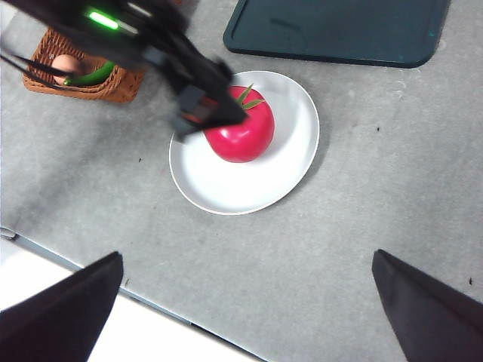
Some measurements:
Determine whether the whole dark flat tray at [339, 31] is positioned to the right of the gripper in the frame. Yes
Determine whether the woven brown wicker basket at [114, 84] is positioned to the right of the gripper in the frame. No
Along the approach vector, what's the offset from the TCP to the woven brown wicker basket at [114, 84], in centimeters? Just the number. 34.8
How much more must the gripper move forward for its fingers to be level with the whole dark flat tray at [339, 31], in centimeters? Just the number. 34.8
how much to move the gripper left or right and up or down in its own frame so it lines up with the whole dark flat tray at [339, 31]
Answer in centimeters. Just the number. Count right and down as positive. 11.2, -9.1
